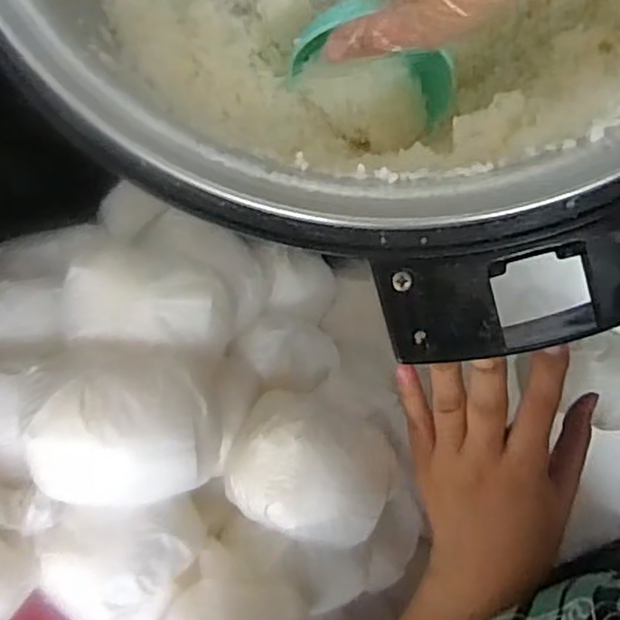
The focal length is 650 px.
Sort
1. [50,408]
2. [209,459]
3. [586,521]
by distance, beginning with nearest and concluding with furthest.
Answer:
[50,408] → [209,459] → [586,521]

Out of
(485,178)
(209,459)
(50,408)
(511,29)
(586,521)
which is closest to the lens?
(485,178)

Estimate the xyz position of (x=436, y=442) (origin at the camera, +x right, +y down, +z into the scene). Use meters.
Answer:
(0.065, 0.068, 0.334)

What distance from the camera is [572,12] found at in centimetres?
33.5

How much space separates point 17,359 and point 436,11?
0.870ft

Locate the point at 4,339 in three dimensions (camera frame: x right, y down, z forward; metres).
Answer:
(-0.160, 0.015, 0.340)

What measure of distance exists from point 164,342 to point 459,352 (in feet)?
0.47

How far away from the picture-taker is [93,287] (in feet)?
1.03

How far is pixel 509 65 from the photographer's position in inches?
14.87

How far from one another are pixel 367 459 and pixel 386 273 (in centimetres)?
12.0

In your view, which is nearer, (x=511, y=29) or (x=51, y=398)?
(x=51, y=398)

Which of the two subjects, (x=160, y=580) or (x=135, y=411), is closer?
(x=135, y=411)

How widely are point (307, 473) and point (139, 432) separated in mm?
84

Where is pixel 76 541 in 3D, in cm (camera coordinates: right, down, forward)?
(-11.3, 11.2, 31.5)

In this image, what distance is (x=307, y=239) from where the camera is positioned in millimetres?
251

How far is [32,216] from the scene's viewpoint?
0.47 meters

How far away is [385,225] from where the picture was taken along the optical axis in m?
0.24

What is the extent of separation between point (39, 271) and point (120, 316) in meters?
0.09

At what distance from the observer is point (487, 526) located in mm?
325

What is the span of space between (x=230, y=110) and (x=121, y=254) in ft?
0.39

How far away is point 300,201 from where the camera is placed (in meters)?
0.24

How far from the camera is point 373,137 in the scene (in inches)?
15.41

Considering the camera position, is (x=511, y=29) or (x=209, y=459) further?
(x=511, y=29)
